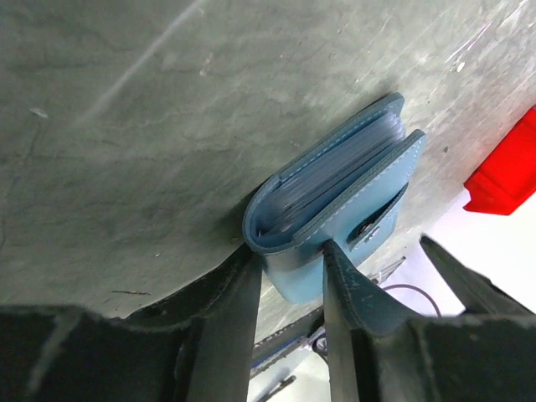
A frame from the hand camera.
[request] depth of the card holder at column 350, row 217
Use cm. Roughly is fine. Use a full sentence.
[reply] In camera coordinates, the card holder at column 350, row 217 has a depth of 14 cm.
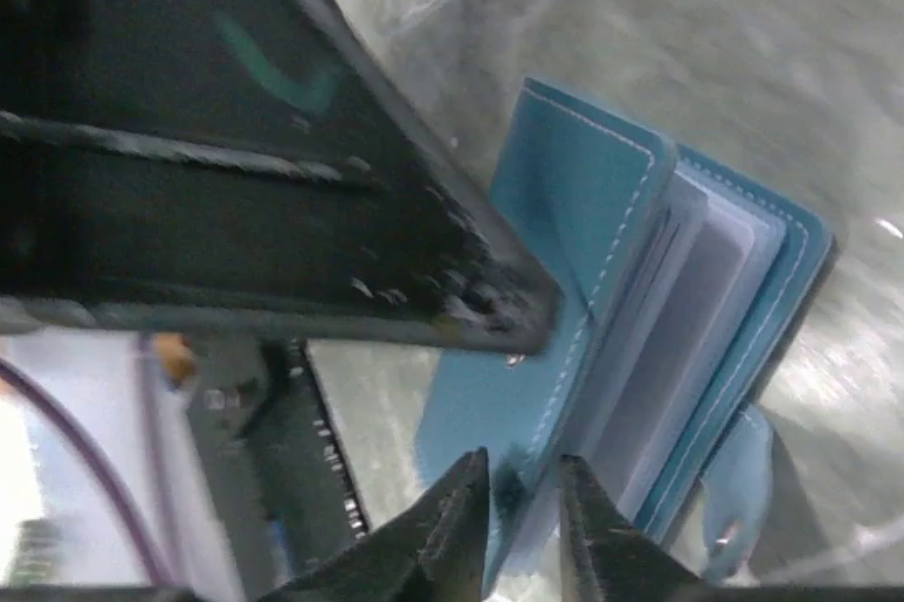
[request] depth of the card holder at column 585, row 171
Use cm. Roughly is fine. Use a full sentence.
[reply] In camera coordinates, the card holder at column 585, row 171 has a depth of 13 cm.
